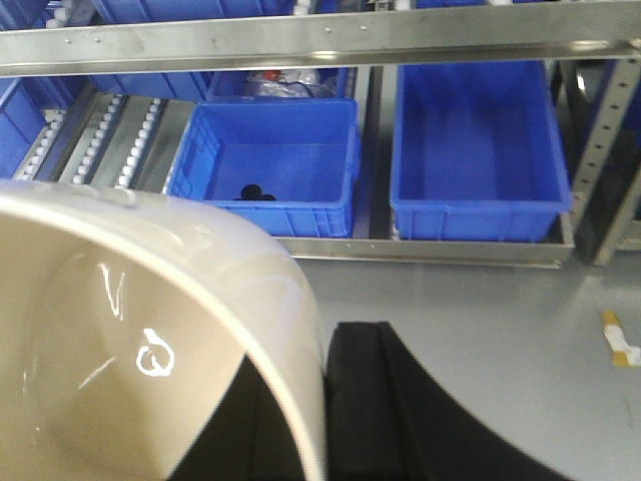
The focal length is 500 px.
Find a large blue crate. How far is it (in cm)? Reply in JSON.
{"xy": [479, 174], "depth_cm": 119.6}
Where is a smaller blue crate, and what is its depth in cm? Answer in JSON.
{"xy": [292, 147], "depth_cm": 132.3}
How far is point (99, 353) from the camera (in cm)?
16.2
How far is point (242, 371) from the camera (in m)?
0.091
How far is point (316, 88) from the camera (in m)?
1.269
